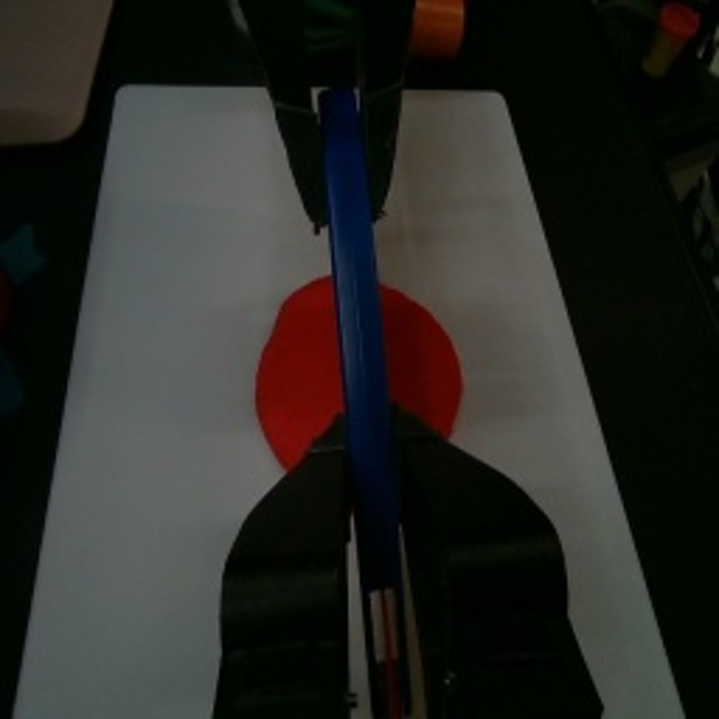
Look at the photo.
Q: Tell me the distance from the viewpoint to the point at [290, 605]. Measure in inches. A rough figure will do.
A: 3 inches
Q: does the point at [231, 605] exceed 1.2 inches in distance from the camera
Return a boolean.
A: True
Q: The point at [363, 470] — depth (inches)? A rough figure will do.
A: 4 inches
Q: What distance separates the point at [287, 636] from the camera (inches)? A rough figure will do.
A: 3 inches
Q: How far from the camera would you say the point at [459, 568] is (inches)? A rough figure will do.
A: 3 inches
Q: distance from camera to the point at [313, 605] (inches)? A rough figure will do.
A: 3 inches
Q: How far do you reckon the point at [459, 568] is from the point at [313, 605] (inches)? A rough figure will do.
A: 1 inch
